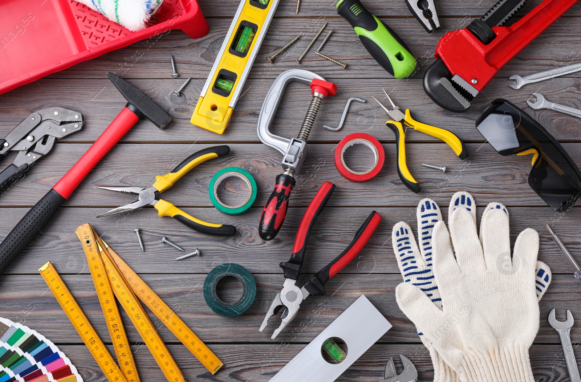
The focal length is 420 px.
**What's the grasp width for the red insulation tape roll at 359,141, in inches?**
2.4

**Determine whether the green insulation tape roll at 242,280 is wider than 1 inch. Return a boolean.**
true

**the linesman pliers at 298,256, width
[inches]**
2.3

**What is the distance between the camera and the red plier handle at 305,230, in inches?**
18.8

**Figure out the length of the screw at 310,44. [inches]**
2.5

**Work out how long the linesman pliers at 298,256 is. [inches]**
7.4

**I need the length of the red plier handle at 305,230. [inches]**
4.7

